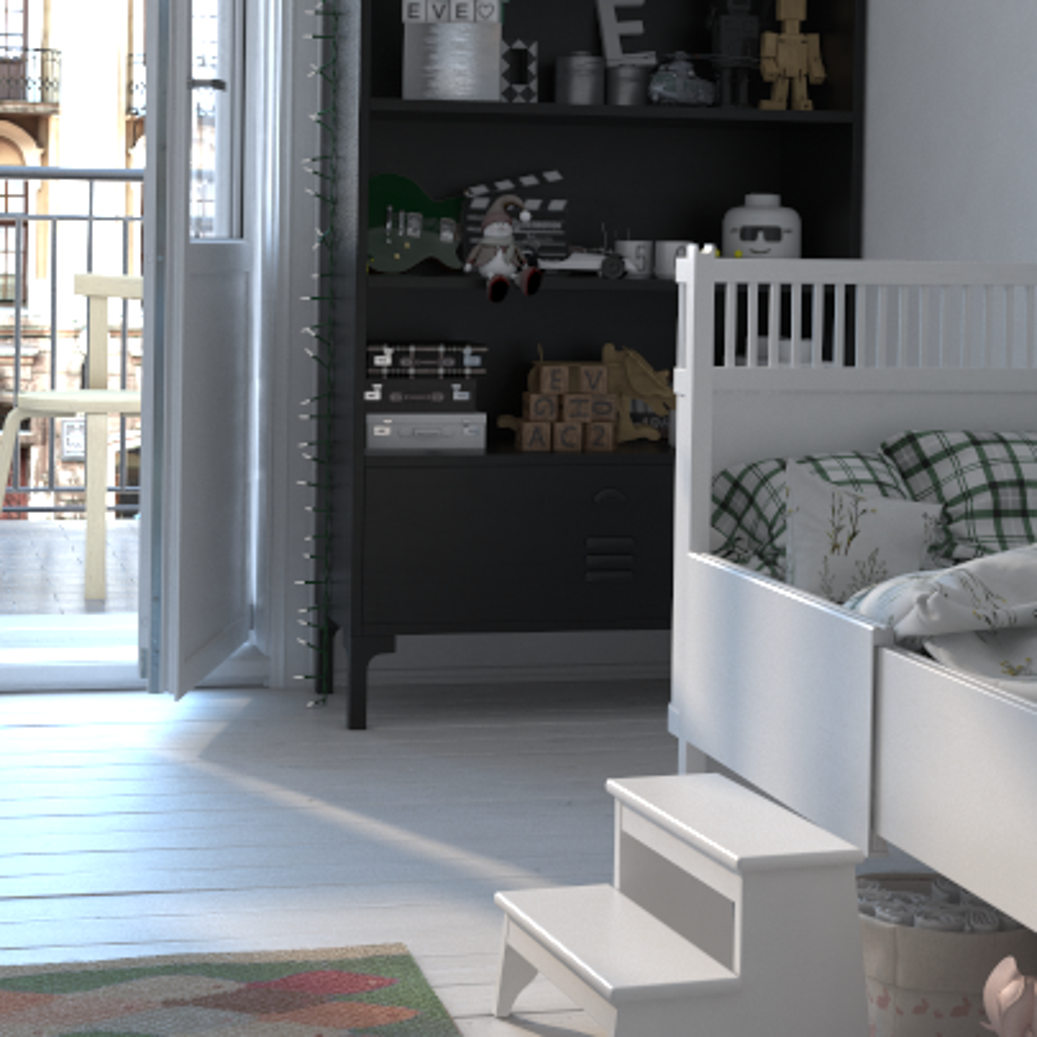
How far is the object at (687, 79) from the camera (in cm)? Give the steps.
Opposite edges: (605, 77), (750, 80)
Real span ≈ 26.4 cm
Span in pixels = √((750 - 605)² + (80 - 77)²) = 145 px
Focal length ≈ 2270 px
Depth = focal length · real span / span in pixels = 2270 · 26.4 / 145 = 413.3 cm
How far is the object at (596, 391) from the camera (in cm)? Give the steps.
Opposite edges: (497, 419), (675, 400)
Real span ≈ 32.8 cm
Span in pixels = √((675 - 497)² + (419 - 400)²) = 179 px
Depth = focal length · real span / span in pixels = 2270 · 32.8 / 179 = 416.0 cm
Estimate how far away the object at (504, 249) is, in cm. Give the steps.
Opposite edges: (501, 195), (501, 301)
Real span ≈ 18.2 cm
Span in pixels = 301 - 195 = 106 px
Depth = focal length · real span / span in pixels = 2270 · 18.2 / 106 = 389.8 cm
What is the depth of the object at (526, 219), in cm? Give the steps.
Opposite edges: (460, 220), (566, 220)
Real span ≈ 19.3 cm
Span in pixels = 566 - 460 = 106 px
Depth = focal length · real span / span in pixels = 2270 · 19.3 / 106 = 413.3 cm
